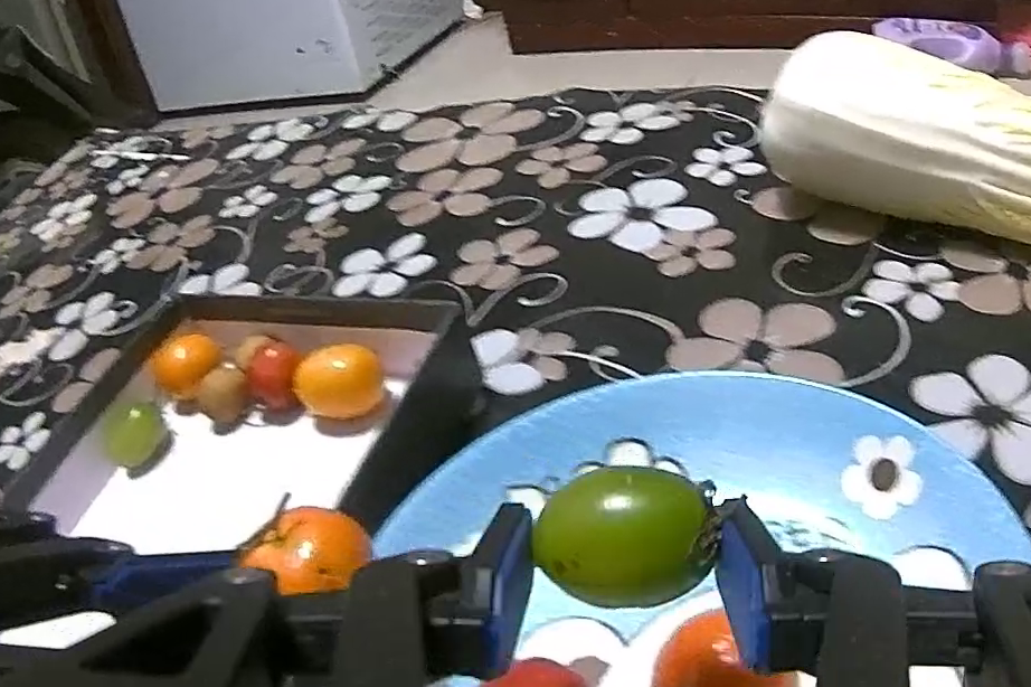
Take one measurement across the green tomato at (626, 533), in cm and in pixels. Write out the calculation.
Actual size ~ 2.4 cm
Edge pixels: (626, 464), (626, 608)
Size in the image = 608 - 464 = 144 px
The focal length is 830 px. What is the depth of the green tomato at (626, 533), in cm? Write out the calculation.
Depth = focal length * actual size / size in the image = 830 * 2.4 / 144 = 13.8 cm
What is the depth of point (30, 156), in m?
1.24
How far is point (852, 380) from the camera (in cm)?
32.0
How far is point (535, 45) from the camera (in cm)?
195.7
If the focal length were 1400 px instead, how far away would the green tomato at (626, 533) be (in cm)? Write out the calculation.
Depth = focal length * actual size / size in the image = 1400 * 2.4 / 144 = 23.3 cm
